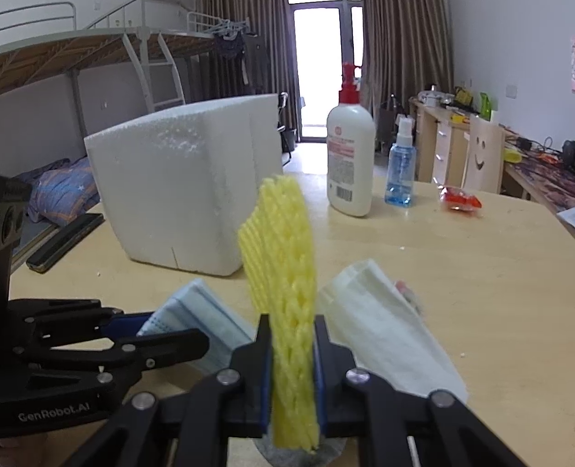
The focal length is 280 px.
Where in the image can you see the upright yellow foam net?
(283, 268)

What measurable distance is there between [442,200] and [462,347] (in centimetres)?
26.0

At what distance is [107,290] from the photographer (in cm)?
26.3

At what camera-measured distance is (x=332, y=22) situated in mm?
2812

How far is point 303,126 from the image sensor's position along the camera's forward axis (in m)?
3.646

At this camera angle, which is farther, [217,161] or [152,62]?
[152,62]

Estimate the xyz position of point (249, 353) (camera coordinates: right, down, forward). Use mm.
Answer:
(-13, 39, 86)

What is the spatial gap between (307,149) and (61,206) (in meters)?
2.891

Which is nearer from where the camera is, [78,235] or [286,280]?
[286,280]

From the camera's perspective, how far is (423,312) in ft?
0.701

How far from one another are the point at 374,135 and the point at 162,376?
12.69 inches

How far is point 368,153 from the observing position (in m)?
0.314

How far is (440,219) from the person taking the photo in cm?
34.9

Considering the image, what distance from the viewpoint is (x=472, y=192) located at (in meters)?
0.423

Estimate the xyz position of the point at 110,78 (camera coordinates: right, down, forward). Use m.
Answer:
(-1.801, -1.613, 2.115)

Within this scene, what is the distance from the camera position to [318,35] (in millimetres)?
2946

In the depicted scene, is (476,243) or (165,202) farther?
(476,243)

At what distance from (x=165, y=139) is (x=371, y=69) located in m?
3.412
